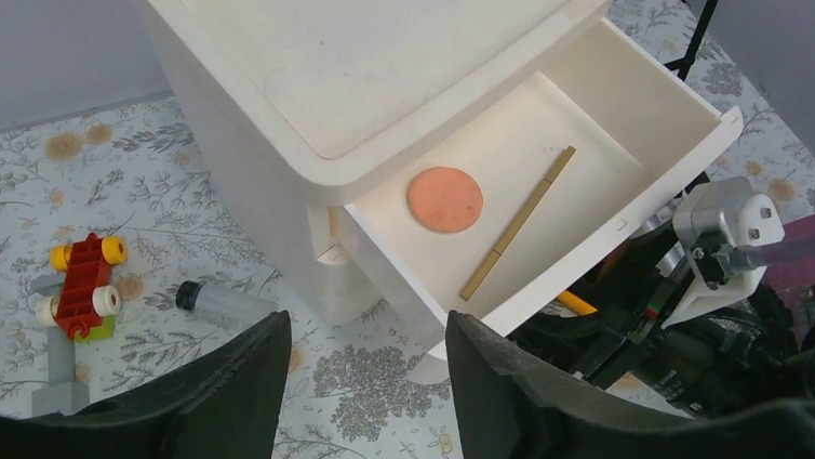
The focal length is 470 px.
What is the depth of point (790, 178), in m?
0.558
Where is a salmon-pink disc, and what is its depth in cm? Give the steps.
Pixel: (444, 192)
Opposite edges: (406, 199), (482, 199)
Span in pixels = 482 - 406 = 76 px
Real span ≈ 5.5 cm
Distance from the camera = focal length * real span / span in pixels = 470 * 5.5 / 76 = 34.0 cm
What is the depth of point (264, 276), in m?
0.477
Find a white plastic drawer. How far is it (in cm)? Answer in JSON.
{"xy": [603, 103], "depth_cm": 35.7}
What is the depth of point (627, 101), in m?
0.340
